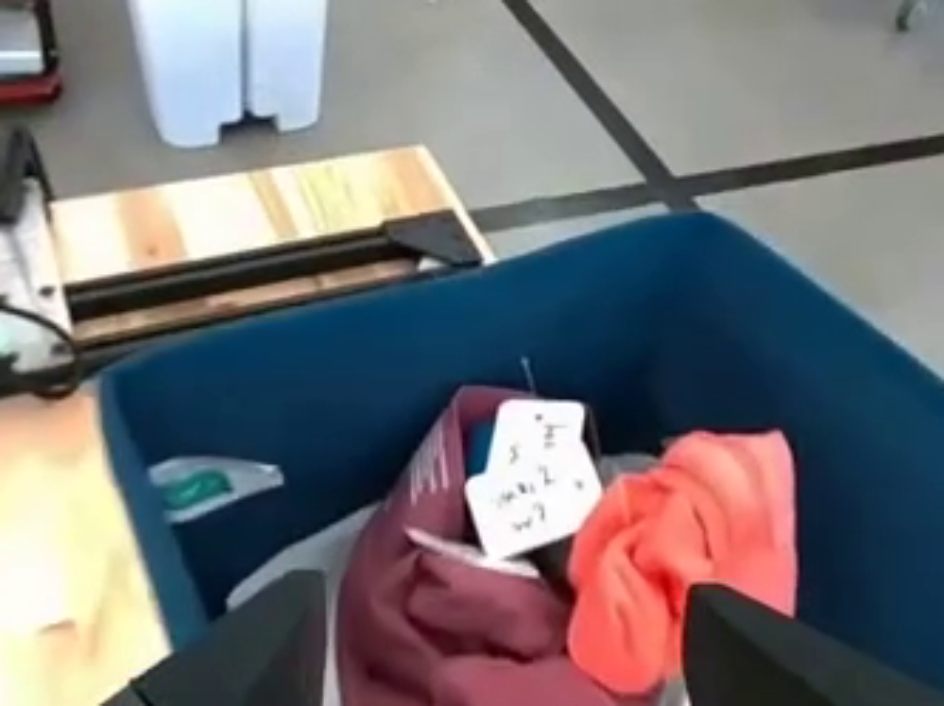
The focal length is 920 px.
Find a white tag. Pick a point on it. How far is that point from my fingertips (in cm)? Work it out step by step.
Where the fingertips would meet: pixel (513, 615), depth ≈ 10.9 cm
White tag: pixel (537, 474), depth ≈ 34.2 cm
Ahead = object depth − fingertip depth = 34.2 − 10.9 = 23.3 cm
Right of the fingertips ≈ 3.1 cm
Down from the fingertips ≈ -1.2 cm
Distance = √(ahead² + right² + down²) = √(23.3² + 3.1² + (-1.2)²) = 23.5 cm
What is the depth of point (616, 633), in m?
0.298
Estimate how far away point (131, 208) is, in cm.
70.7
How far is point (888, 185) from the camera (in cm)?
204.4
